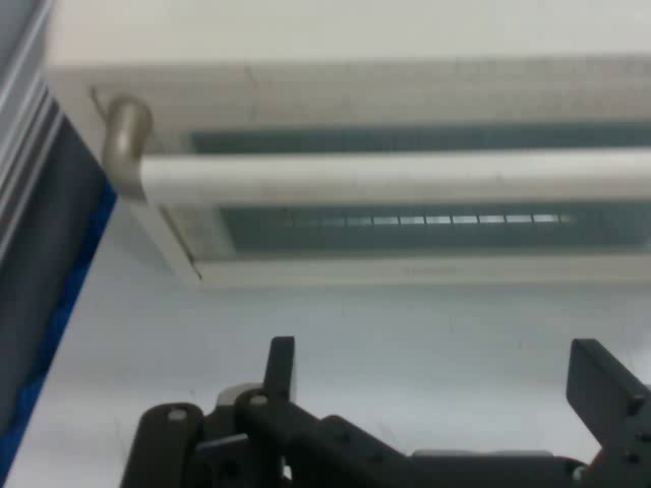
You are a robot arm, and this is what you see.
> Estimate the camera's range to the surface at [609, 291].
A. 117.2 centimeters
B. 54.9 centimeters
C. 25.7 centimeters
B
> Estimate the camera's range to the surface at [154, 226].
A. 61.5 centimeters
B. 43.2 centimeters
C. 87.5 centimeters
B
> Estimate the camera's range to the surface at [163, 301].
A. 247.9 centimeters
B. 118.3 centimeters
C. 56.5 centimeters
C
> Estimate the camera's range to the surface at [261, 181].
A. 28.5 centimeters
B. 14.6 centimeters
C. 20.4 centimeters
A
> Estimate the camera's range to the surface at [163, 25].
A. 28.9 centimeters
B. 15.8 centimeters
A
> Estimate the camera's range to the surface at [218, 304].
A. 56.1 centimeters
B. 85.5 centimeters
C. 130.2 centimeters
A
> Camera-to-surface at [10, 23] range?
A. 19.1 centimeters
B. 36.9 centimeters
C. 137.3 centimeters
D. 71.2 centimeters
D
